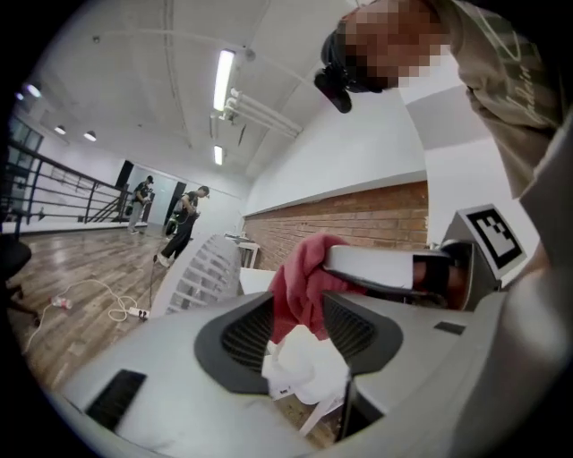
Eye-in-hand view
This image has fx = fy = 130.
The spot at pixel column 250, row 221 appears at a camera distance of 3.85 metres.
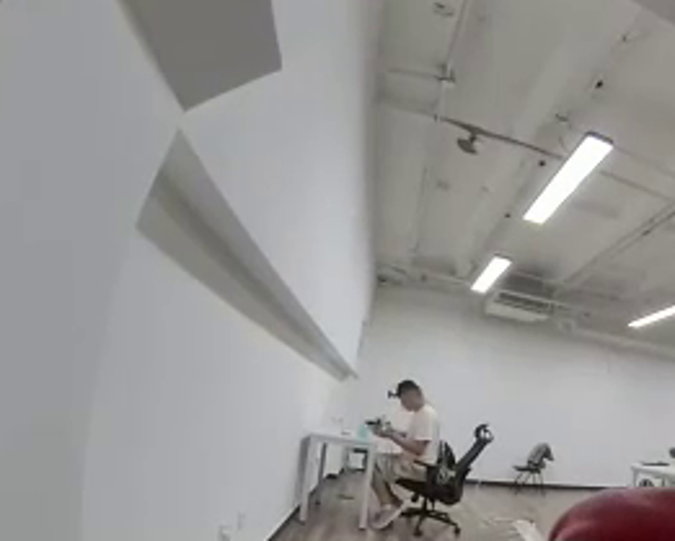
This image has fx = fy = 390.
The spot at pixel column 490, row 348 appears at a camera distance of 5.00 metres.
